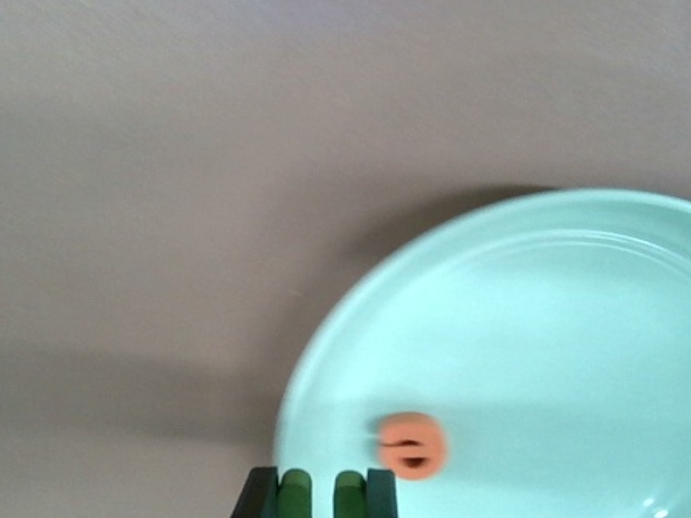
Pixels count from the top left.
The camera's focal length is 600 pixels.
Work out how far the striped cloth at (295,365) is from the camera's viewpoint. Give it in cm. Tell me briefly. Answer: I don't see a striped cloth.
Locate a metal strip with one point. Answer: There isn't a metal strip in this view.
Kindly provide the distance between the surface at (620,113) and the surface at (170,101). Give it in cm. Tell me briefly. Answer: I get 14.6 centimetres.
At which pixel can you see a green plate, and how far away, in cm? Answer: (639,305), 20.5 centimetres
